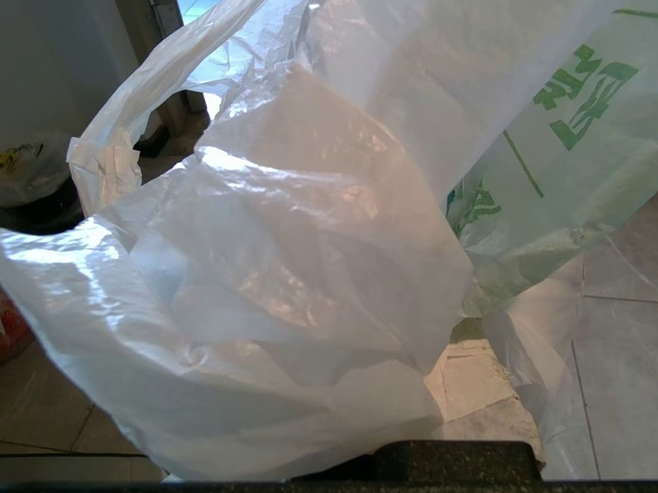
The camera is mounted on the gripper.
Find how much deeper the point at (20, 22) is than the point at (123, 469) in this image. Report lengths in mm. Answer in a sentence.
Taking the point at (123, 469) as the reference, the point at (20, 22) is farther away by 315 millimetres.
Is the point at (37, 455) set back farther from the camera than the point at (22, 88)? Write 1 for yes and 0 for no.
0
Would the point at (22, 48) be more than 1900 millimetres from the camera in this shot? Write 1 for yes and 0 for no.
0
How far is the point at (594, 354) from me, looking through this camera? Report lengths in mm. Tell me briefly.
The point at (594, 354) sits 793 millimetres from the camera.
How far is the point at (12, 372) from me, looking through this camera? Report lengths in mm. Answer in a sentence.
The point at (12, 372) appears at a camera distance of 849 millimetres.
The point at (12, 372) from the point at (123, 469), distance? Report lengths in mm. Answer in a sentence.
In the real scene, the point at (12, 372) and the point at (123, 469) are separated by 311 millimetres, point to point.
From the point at (20, 22), how far is the point at (594, 354)? Report lengths in mm. Answer in a sentence.
The actual distance between the point at (20, 22) and the point at (594, 354) is close to 1371 millimetres.
